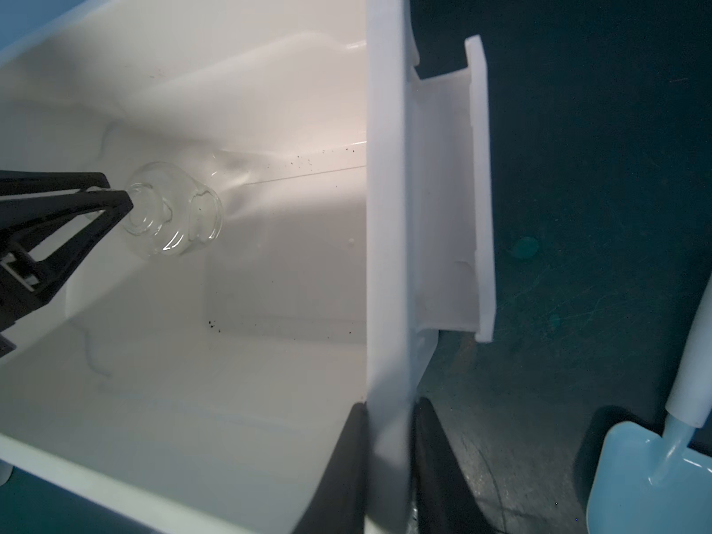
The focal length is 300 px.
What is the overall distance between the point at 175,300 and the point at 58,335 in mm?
91

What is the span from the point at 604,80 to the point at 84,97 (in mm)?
398

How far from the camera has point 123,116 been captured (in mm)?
275

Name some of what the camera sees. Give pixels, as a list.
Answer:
- flask (172, 216)

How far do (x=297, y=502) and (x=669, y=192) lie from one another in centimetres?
27.2

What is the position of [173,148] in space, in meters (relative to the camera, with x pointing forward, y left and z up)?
(0.323, 0.186, 0.116)

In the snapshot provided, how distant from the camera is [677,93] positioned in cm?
17.5

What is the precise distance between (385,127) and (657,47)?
24.4 centimetres

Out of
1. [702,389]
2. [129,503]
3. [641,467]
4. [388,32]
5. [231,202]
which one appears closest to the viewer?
[388,32]

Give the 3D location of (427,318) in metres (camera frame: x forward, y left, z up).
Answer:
(0.106, -0.026, -0.017)

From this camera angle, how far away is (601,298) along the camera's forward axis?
0.198 meters

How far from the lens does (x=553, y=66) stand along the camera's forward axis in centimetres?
20.9

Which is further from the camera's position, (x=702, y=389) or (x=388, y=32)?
(x=702, y=389)

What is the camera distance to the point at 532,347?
218 millimetres

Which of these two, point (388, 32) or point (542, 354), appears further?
point (542, 354)

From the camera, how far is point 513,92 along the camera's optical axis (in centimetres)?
22.3

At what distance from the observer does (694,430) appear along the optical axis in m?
0.169

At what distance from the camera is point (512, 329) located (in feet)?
0.736
